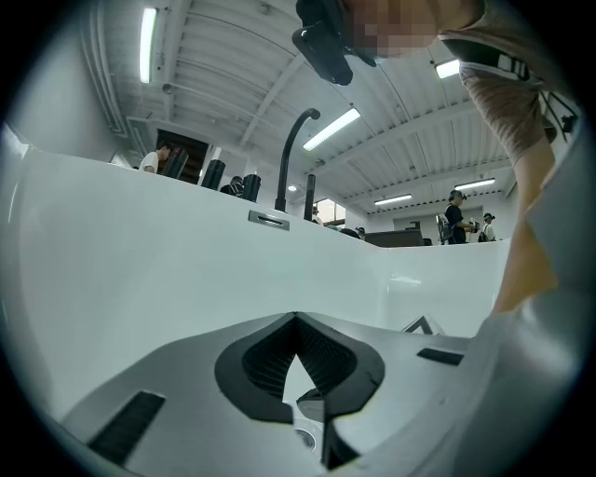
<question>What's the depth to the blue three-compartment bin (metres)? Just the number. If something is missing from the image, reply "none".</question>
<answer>none</answer>
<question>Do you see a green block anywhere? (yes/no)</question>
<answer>No</answer>
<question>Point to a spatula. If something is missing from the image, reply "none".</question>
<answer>none</answer>
